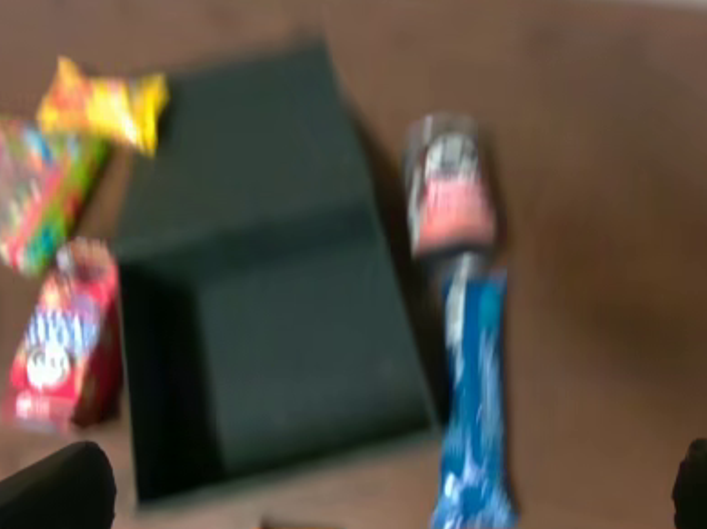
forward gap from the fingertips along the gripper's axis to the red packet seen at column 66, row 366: 293 mm.
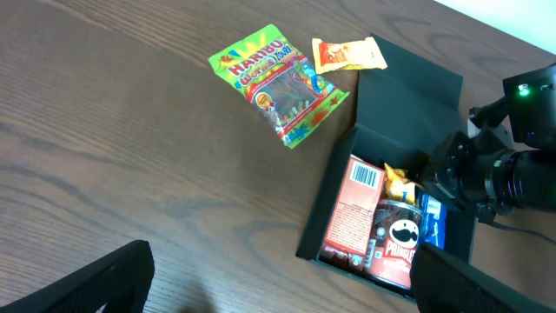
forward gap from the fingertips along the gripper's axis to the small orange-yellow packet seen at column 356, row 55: 428 mm.
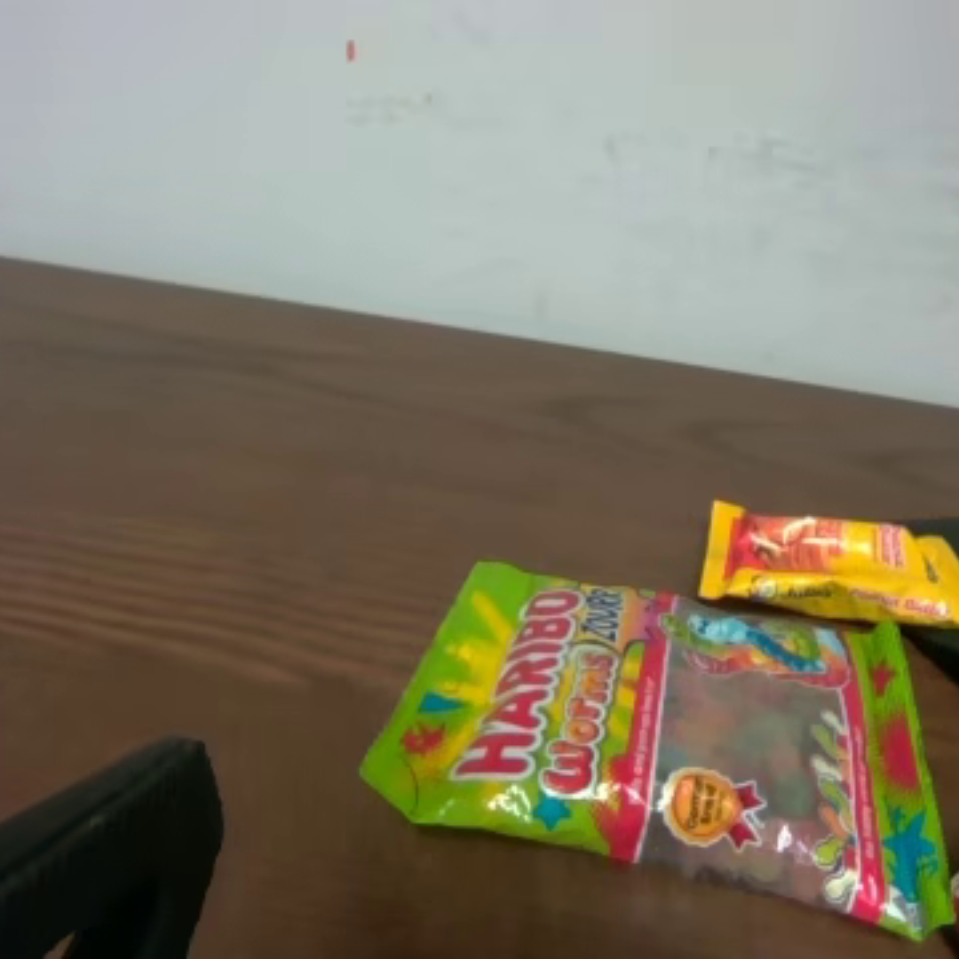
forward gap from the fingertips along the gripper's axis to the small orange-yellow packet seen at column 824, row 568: 250 mm.
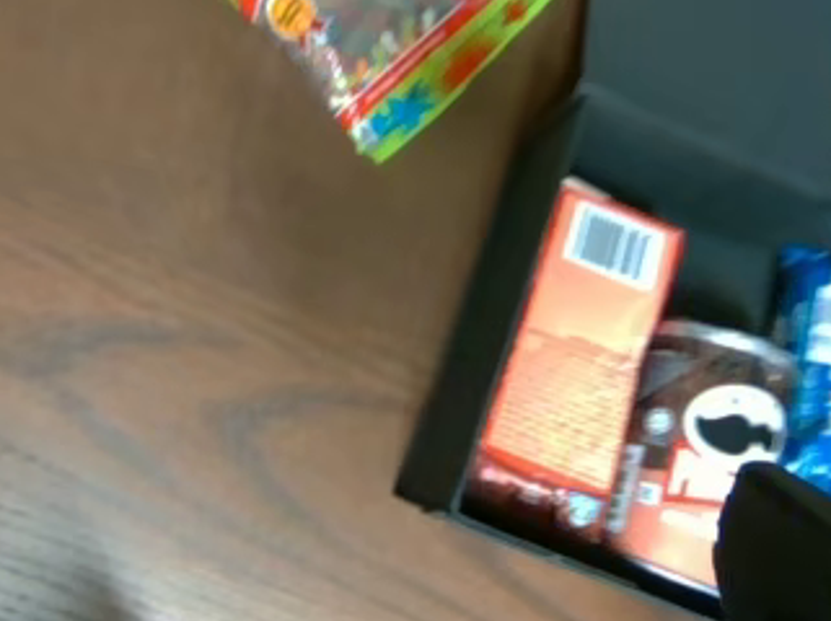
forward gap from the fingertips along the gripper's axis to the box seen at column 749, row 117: 278 mm.
